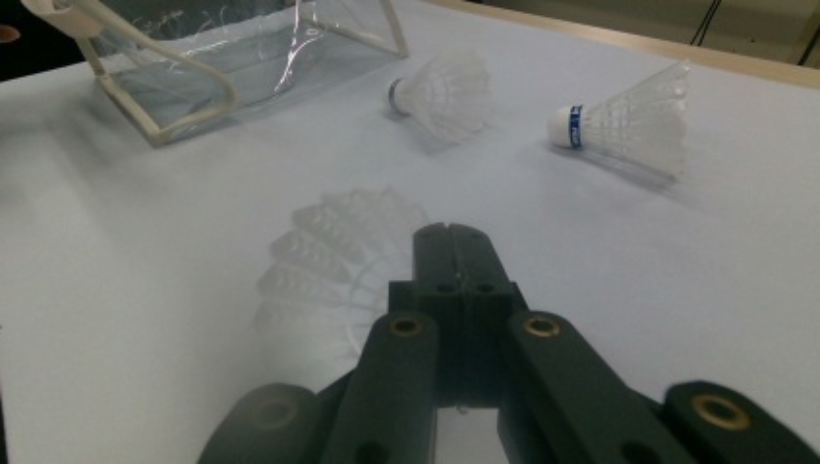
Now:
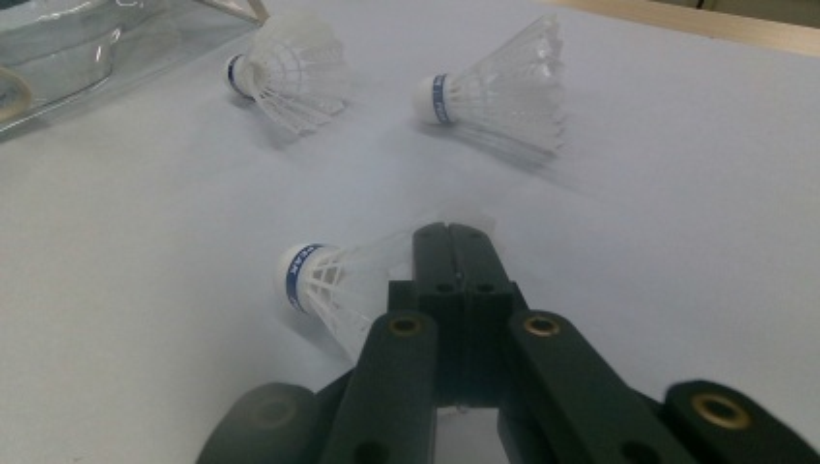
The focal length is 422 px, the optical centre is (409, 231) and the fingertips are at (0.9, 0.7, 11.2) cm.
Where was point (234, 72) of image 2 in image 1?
[396, 92]
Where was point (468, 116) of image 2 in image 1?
[598, 142]
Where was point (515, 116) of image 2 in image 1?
[646, 143]
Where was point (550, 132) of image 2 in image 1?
[674, 160]
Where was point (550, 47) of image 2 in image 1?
[685, 87]
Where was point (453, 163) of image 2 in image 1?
[583, 179]
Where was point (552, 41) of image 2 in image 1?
[685, 83]
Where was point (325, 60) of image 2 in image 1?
[471, 88]
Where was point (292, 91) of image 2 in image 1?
[439, 111]
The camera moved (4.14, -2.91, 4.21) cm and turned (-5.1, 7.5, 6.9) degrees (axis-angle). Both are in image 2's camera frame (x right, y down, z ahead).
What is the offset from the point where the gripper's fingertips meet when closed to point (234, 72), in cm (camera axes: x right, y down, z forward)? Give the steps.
Same point in image 1: (396, 92)
Lens distortion: small
Corrected for the turn = (396, 92) rotated by (5.1, -7.5, -6.9) degrees = (319, 53)
Disparity in x = 319 − 234 = 85 px
Pixels from centre = 319 − 409 = -90 px
Depth = (focal length × move right − pixels from centre × move ahead) ÷ disparity = (422 × 4.14 − (-90) × 4.21) ÷ 85 = (1747.08 − (-378.9)) ÷ 85 = 2125.98 ÷ 85 = 25.0 cm
Right of the camera = (x − centre x) × depth ÷ focal length = (234 − 409) × 25.0 ÷ 422 = -10.4 cm
Down from the camera = (y − centre y) × depth ÷ focal length = (72 − 231) × 25.0 ÷ 422 = -9.4 cm
Offset = (right, down, depth) − fingertips = (-10.4, -9.4, 25.0) − (0.9, 0.7, 11.2) = (-11.3, -10.1, 13.8) cm
If I closed now, would that point be between the fingertips? no
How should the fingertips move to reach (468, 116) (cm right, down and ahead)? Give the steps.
Same point in image 1: (598, 142)
Lens distortion: small
Corrected for the turn = (598, 142) rotated by (5.1, -7.5, -6.9) degrees = (525, 89)
Disparity in x = 525 − 468 = 57 px
Pixels from centre = 525 − 409 = 116 px
Depth = (focal length × move right − pixels from centre × move ahead) ÷ disparity = (422 × 4.14 − 116 × 4.21) ÷ 57 = (1747.08 − 488.36) ÷ 57 = 1258.72 ÷ 57 = 22.1 cm
Right of the camera = (x − centre x) × depth ÷ focal length = (468 − 409) × 22.1 ÷ 422 = 3.1 cm
Down from the camera = (y − centre y) × depth ÷ focal length = (116 − 231) × 22.1 ÷ 422 = -6.0 cm
Offset = (right, down, depth) − fingertips = (3.1, -6.0, 22.1) − (0.9, 0.7, 11.2) = (2.2, -6.7, 10.9) cm
If I closed now, would that point be between the fingertips? no
